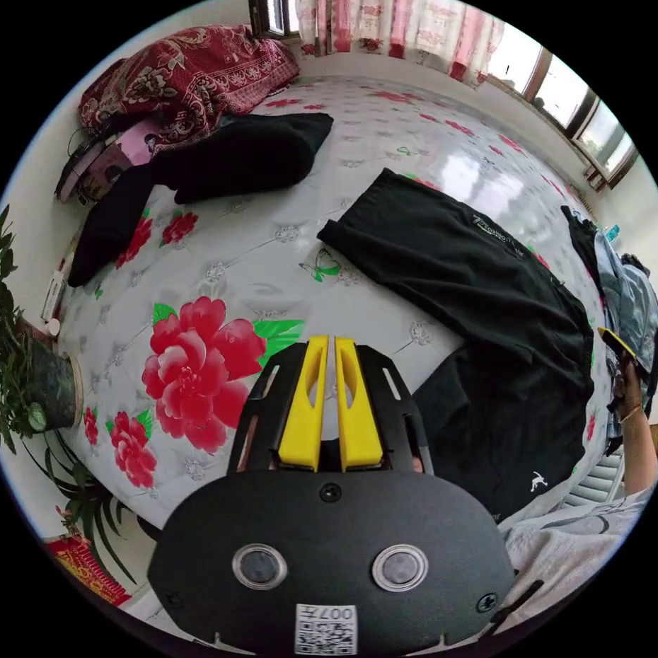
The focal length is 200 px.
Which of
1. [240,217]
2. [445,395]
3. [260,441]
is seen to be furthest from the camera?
[240,217]

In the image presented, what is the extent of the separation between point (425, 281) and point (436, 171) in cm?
32.2

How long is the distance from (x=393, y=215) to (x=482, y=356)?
235mm

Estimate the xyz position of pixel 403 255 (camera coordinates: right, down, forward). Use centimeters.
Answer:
(9.3, -9.3, 22.9)

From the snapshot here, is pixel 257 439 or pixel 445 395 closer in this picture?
pixel 257 439

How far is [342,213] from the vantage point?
0.876ft

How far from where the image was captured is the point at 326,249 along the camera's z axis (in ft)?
0.814

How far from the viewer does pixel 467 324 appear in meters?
0.211

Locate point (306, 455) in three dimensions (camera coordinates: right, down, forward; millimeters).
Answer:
(-8, 43, 59)

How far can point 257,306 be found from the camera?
22.6 centimetres

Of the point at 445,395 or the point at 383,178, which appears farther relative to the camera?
the point at 383,178

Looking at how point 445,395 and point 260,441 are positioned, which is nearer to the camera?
point 260,441

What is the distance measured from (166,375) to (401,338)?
0.300 metres

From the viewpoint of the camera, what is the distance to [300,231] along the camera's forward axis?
0.256m

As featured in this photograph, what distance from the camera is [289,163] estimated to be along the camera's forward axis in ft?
0.764

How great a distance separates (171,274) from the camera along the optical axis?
241mm

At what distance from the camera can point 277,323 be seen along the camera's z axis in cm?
22.1

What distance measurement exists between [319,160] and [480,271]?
352 millimetres

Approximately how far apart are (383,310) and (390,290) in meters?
0.029

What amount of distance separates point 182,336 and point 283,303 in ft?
0.468

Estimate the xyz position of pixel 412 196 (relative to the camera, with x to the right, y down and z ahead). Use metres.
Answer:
(0.140, -0.227, 0.277)

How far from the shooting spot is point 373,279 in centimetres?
23.5

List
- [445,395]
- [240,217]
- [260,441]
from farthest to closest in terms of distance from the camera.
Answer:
[240,217] > [445,395] > [260,441]
